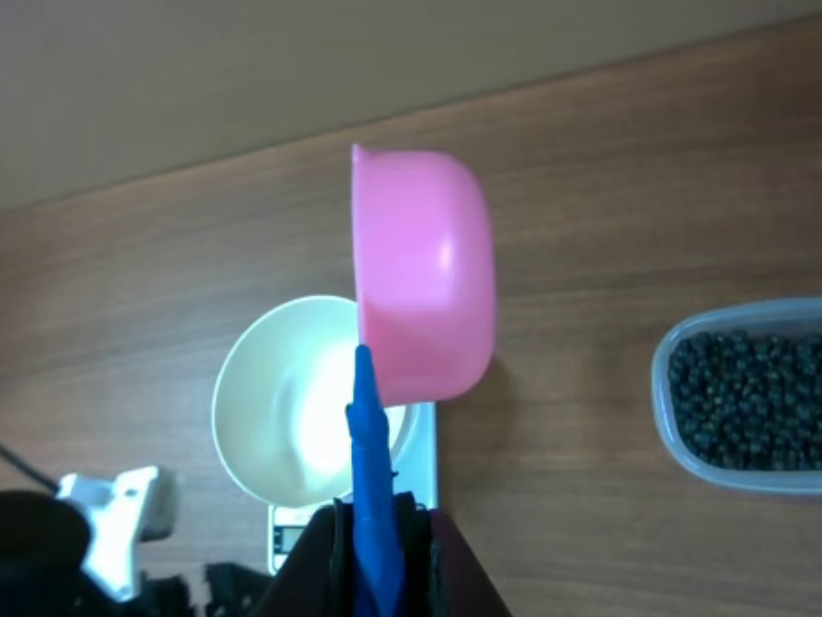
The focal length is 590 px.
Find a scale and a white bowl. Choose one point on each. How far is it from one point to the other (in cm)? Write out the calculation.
Scale: at (417, 466), depth ≈ 48.1 cm
White bowl: at (285, 381), depth ≈ 52.4 cm
Difference in the image plane ≈ 13.3 cm
Depth difference = 52.4 − 48.1 = 4.3 cm
Distance = √(difference in the image plane² + depth difference²) = √(13.3² + 4.3²) = 14.0 cm
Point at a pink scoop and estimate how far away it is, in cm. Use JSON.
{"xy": [420, 224], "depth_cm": 13.9}
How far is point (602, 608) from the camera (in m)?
0.422
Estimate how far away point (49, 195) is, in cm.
81.5
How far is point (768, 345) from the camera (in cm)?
40.1
